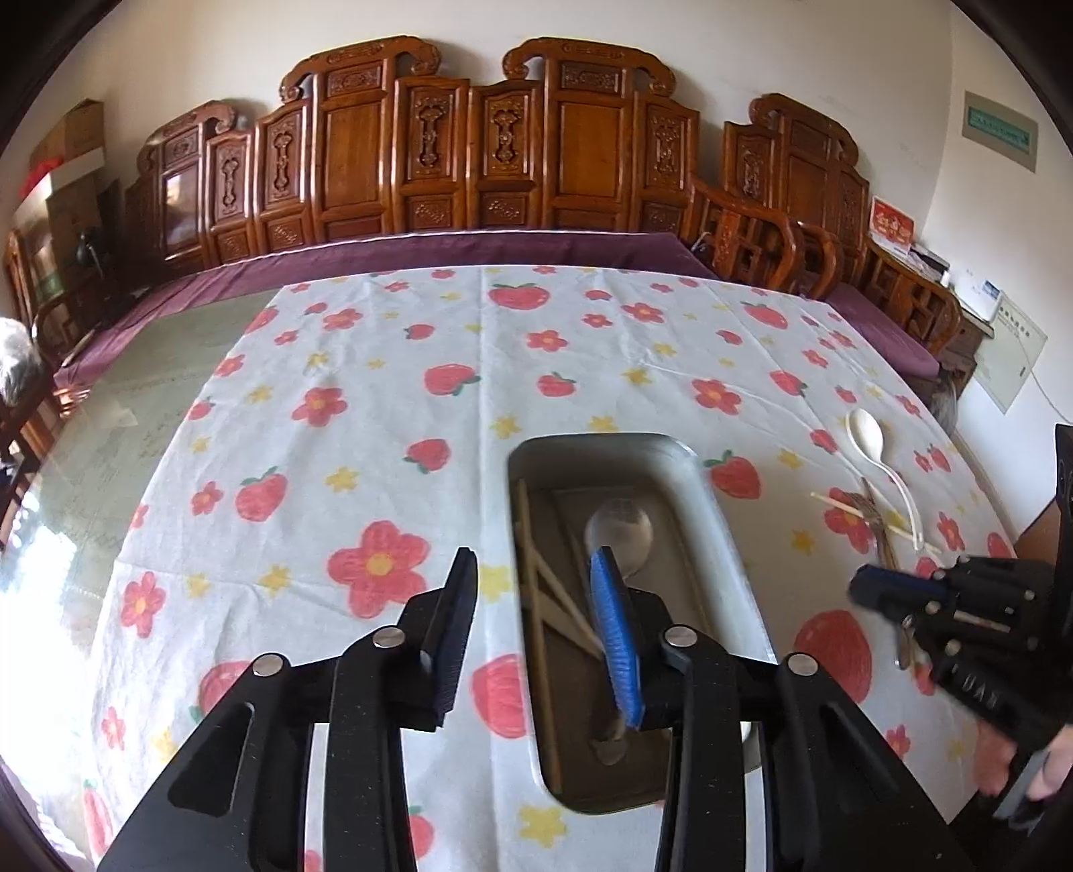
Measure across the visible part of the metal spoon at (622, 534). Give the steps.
True span ≈ 4.4 cm
Edge pixels: (592, 515), (650, 552)
Apparent span = √((650 − 592)² + (552 − 515)²) = 69 px
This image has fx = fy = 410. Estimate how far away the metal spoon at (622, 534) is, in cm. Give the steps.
Depth = focal length × true span ÷ apparent span = 410 × 4.4 ÷ 69 = 26.1 cm
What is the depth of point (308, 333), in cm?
43.3
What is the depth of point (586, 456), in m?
0.265
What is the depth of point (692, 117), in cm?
88.1
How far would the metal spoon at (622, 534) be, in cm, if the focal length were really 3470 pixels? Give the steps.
Depth = focal length × true span ÷ apparent span = 3470 × 4.4 ÷ 69 = 221.3 cm
